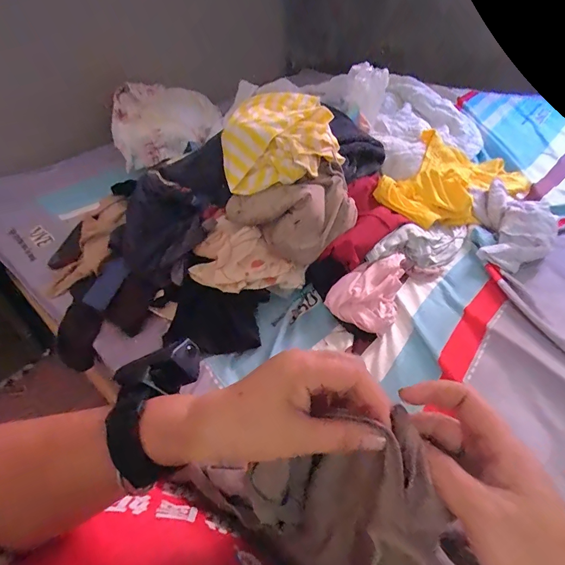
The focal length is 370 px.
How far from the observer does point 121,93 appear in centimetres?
128.2

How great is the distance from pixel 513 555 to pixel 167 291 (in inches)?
20.68

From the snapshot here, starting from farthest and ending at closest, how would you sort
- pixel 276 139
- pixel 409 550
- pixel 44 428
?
pixel 276 139, pixel 44 428, pixel 409 550

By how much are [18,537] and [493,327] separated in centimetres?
54.6

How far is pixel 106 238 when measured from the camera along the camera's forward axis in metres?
0.677

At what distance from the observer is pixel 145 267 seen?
0.606 metres

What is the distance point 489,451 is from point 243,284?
410 mm

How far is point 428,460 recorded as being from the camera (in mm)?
206

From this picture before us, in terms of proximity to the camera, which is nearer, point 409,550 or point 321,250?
point 409,550

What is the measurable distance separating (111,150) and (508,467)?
118.8cm

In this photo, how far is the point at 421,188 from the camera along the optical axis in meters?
0.656

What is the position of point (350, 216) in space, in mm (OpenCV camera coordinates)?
(104, -101, 567)

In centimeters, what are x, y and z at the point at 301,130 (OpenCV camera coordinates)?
(3.0, -23.5, 57.0)

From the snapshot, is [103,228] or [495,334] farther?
[103,228]

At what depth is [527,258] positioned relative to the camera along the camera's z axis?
58.5cm

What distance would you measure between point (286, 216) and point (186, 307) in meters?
0.216

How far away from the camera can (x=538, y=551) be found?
0.567ft

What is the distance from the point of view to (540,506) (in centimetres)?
17.8

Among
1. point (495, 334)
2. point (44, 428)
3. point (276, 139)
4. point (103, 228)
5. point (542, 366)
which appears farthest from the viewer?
point (103, 228)

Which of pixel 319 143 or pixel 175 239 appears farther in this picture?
pixel 175 239

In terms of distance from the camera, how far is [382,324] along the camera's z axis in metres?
0.502

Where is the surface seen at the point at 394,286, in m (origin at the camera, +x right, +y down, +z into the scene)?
(0.165, 0.005, 0.547)

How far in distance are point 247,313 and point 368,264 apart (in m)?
0.203
